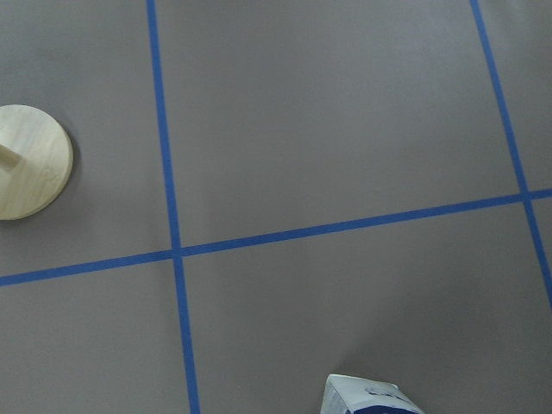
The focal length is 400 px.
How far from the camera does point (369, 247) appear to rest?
0.439m

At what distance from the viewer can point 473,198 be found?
45.4 centimetres

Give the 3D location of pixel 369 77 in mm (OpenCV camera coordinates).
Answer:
(110, -156, 474)

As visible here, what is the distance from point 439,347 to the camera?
0.424 meters

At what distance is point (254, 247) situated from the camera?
1.424ft

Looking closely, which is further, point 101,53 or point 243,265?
point 101,53

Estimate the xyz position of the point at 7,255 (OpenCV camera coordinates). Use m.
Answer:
(-0.284, 0.049, 0.422)

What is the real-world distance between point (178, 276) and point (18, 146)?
0.221m

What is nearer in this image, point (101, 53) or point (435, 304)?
point (435, 304)

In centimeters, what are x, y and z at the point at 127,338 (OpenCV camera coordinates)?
(-15.3, 13.3, 41.2)

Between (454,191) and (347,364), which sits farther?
(454,191)

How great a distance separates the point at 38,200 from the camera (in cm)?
41.9

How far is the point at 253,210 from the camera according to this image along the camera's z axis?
1.447 feet

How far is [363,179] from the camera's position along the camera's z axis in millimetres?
452

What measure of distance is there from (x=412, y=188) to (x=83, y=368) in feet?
1.307

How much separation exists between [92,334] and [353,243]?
0.289m

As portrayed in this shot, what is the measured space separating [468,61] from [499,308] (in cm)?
29.0

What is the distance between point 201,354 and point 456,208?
1.050 feet

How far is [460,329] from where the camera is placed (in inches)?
16.86

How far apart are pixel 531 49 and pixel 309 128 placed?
0.297 m

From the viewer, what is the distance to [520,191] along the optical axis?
0.458m
